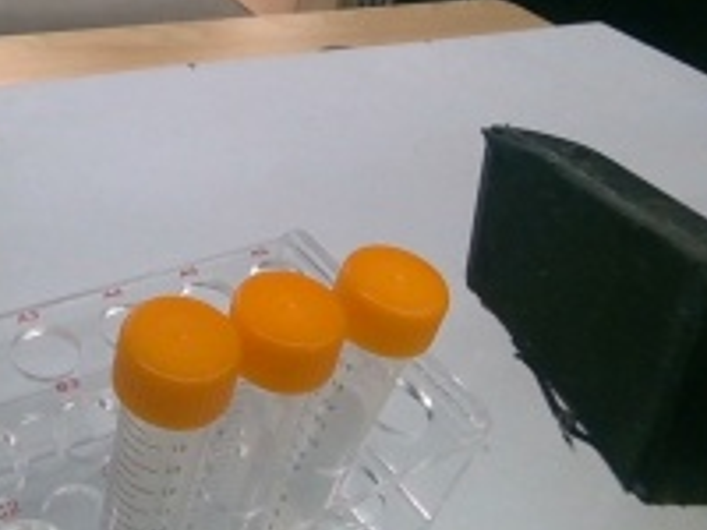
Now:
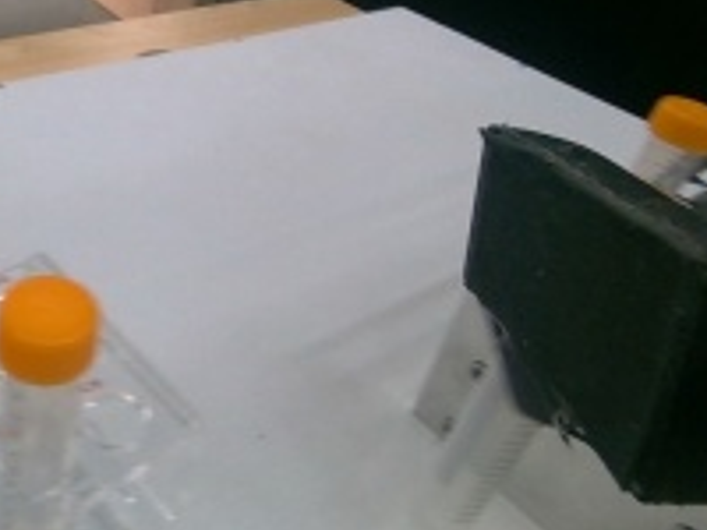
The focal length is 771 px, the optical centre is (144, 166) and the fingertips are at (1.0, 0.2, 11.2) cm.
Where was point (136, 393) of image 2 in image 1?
[419, 386]
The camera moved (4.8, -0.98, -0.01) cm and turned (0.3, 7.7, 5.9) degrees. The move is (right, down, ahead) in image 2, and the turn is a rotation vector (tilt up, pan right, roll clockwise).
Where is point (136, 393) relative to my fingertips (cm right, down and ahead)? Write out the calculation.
Match in image 1: (419, 386)
Lens distortion: small
Corrected for the turn = (419, 386) rotated by (-0.3, -7.7, -5.9) degrees = (328, 359)
Shift in x = 328 − 136 = 192 px
Pixels from centre = 328 − 144 = 184 px
Depth = (focal length × move right − pixels from centre × move ahead) ÷ shift = (771 × 4.8 − 184 × (-0.01)) ÷ 192 = (3700.8 − (-1.84)) ÷ 192 = 3702.64 ÷ 192 = 19.3 cm
Right of the camera = (x − centre x) × depth ÷ focal length = (136 − 144) × 19.3 ÷ 771 = -0.2 cm
Down from the camera = (y − centre y) × depth ÷ focal length = (393 − 166) × 19.3 ÷ 771 = 5.7 cm
Offset = (right, down, depth) − fingertips = (-0.2, 5.7, 19.3) − (1.0, 0.2, 11.2) = (-1.2, 5.5, 8.1) cm
Between the fingers? no
